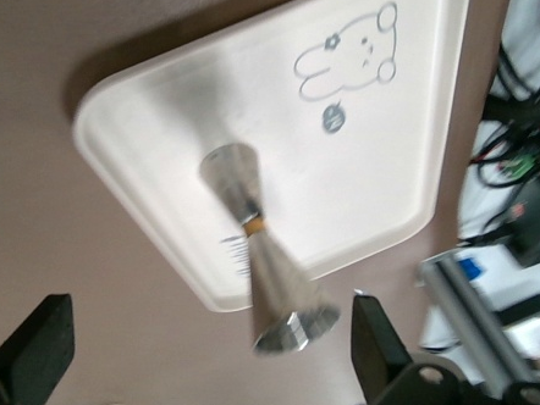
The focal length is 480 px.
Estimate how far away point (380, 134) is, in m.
0.338
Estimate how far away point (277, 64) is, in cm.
25.9
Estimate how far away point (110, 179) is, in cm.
27.6
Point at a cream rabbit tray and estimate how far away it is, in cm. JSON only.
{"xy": [397, 165], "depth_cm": 37.7}
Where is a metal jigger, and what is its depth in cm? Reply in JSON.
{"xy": [257, 251], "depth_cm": 25.8}
